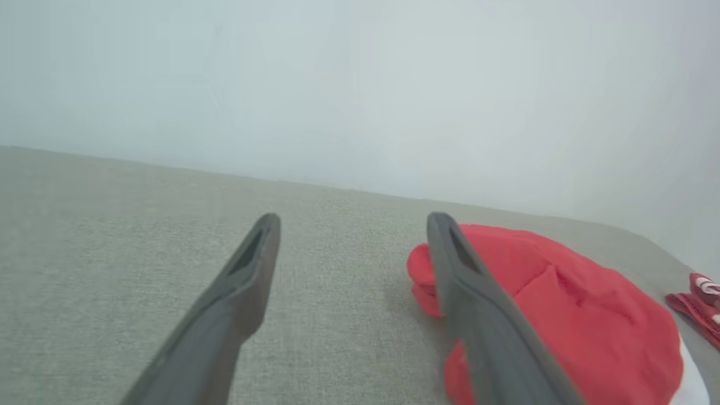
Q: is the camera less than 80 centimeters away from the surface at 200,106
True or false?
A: True.
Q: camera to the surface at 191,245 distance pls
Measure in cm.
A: 27 centimeters.
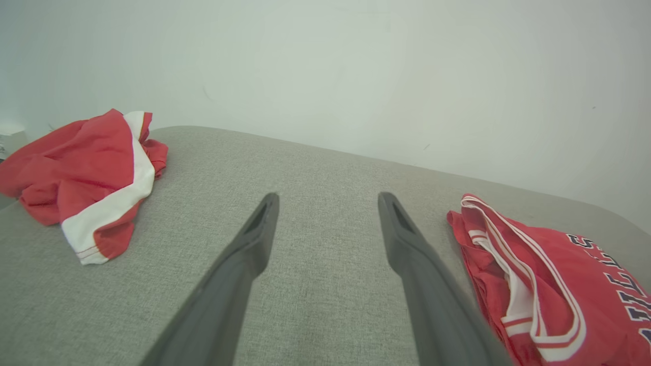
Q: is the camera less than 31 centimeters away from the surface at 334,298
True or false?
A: True.
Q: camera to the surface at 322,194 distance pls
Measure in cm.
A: 33 centimeters.
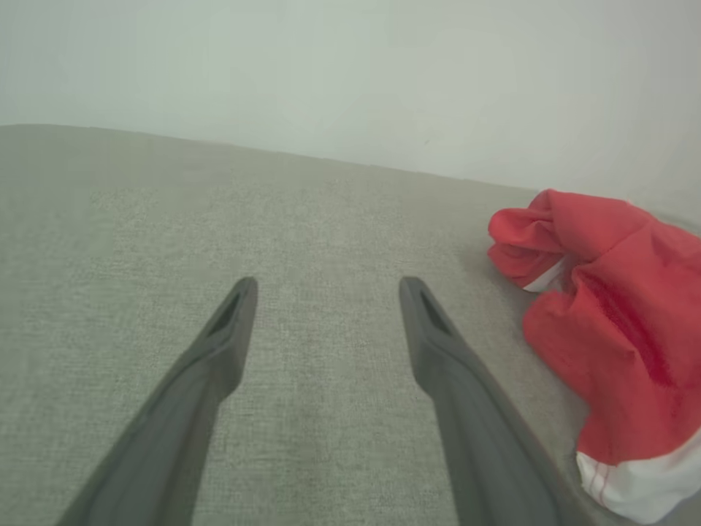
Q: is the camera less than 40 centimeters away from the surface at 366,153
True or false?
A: False.
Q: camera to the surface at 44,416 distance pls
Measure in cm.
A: 14 centimeters.
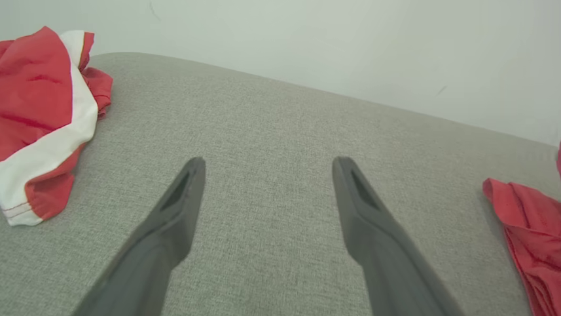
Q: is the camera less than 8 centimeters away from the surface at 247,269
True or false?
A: False.
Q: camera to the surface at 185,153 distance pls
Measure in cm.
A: 27 centimeters.
